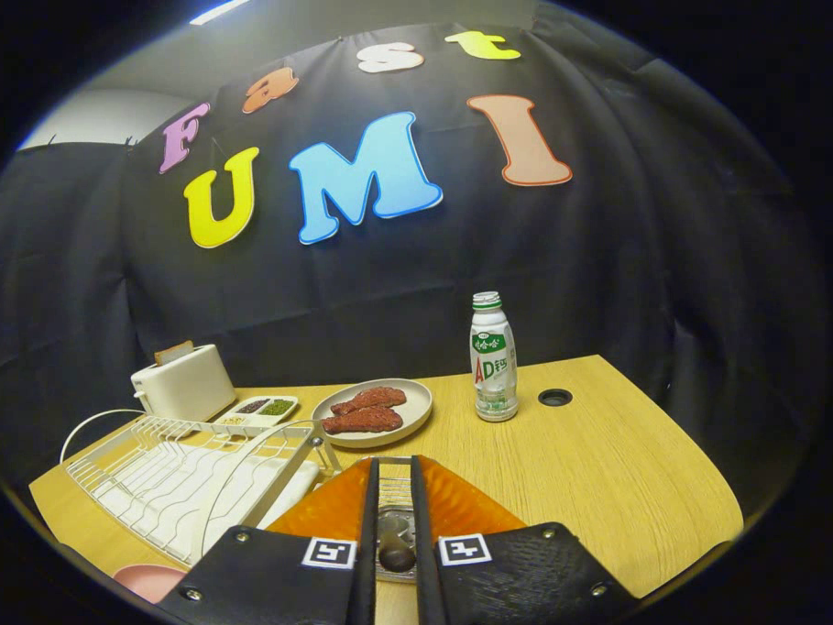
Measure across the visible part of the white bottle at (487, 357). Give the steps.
Actual size ≈ 5.7 cm
Opposite edges: (470, 359), (515, 354)
Size in pixels = sqrt((515 - 470)^2 + (359 - 354)^2) = 45 px
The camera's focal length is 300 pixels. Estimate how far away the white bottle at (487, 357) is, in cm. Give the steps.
Depth = focal length * actual size / size in pixels = 300 * 5.7 / 45 = 38.0 cm
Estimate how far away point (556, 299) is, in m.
0.51
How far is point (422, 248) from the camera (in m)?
0.55
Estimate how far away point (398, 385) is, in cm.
54.0
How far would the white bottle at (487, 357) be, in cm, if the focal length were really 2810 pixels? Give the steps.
Depth = focal length * actual size / size in pixels = 2810 * 5.7 / 45 = 355.9 cm
